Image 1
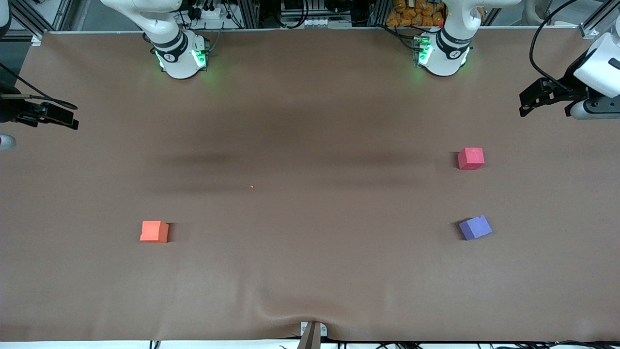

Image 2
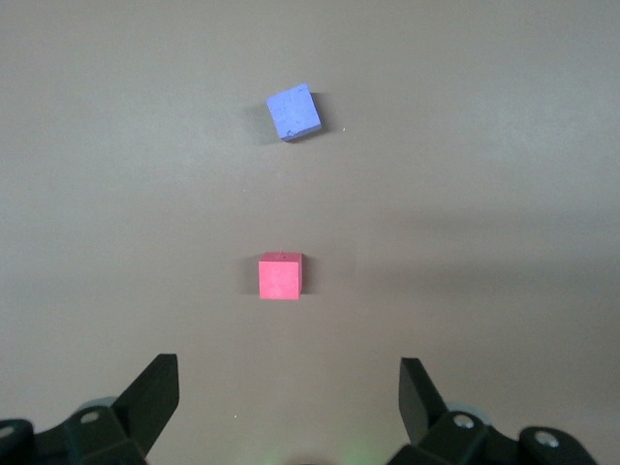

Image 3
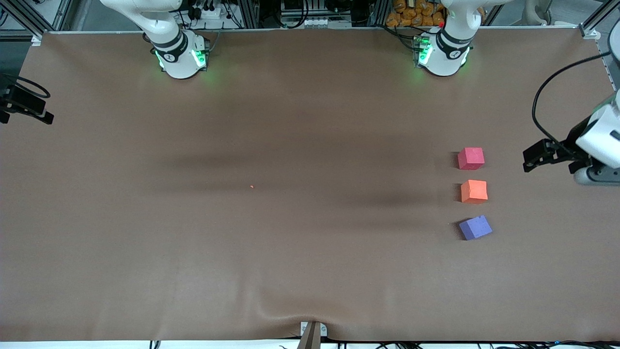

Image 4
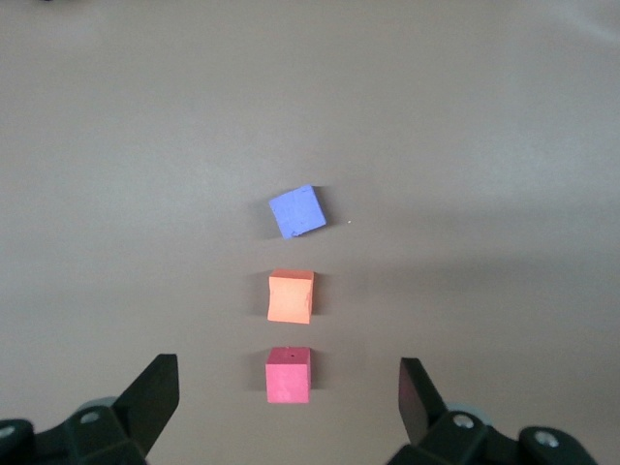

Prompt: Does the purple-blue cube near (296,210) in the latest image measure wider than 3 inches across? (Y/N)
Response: N

